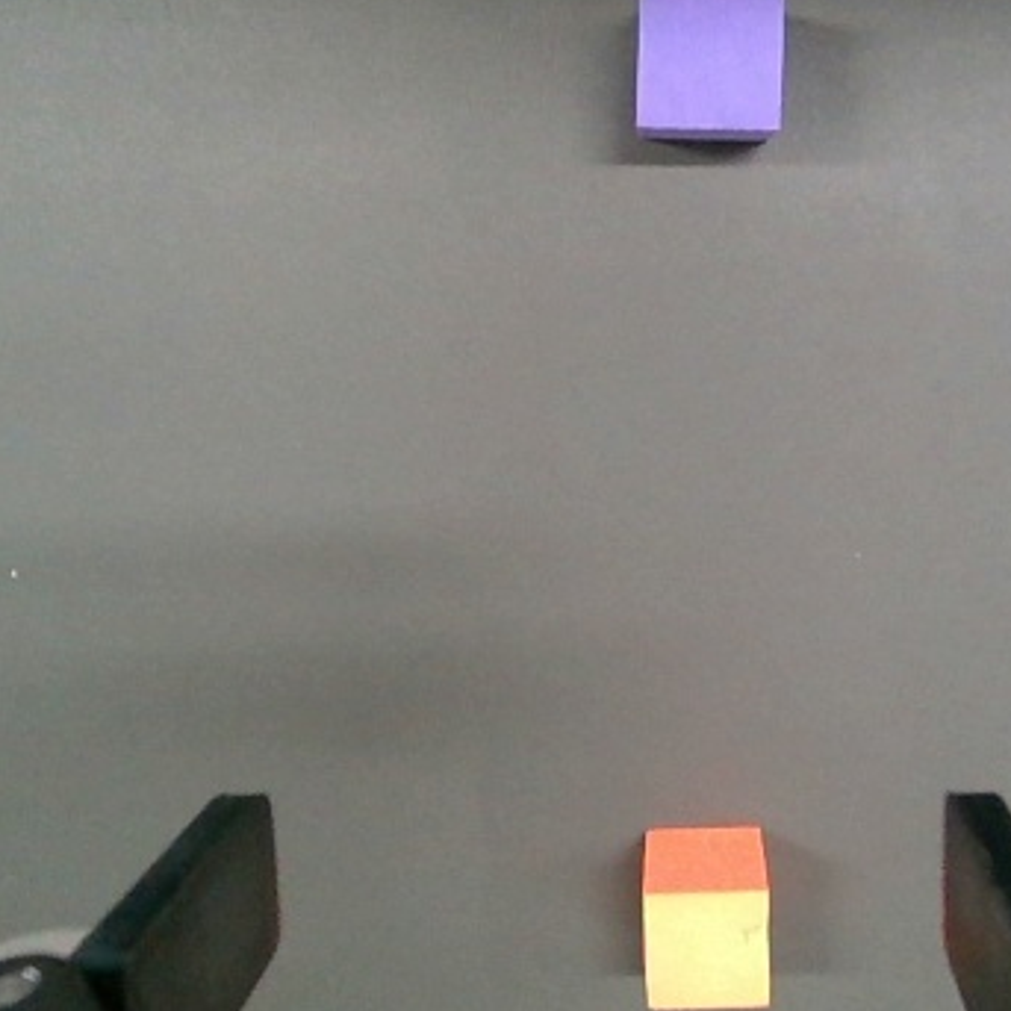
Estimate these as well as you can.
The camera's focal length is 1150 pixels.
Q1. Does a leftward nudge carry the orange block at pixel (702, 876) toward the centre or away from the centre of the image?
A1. Toward the centre.

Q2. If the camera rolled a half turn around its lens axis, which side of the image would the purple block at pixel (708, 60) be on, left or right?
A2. Left.

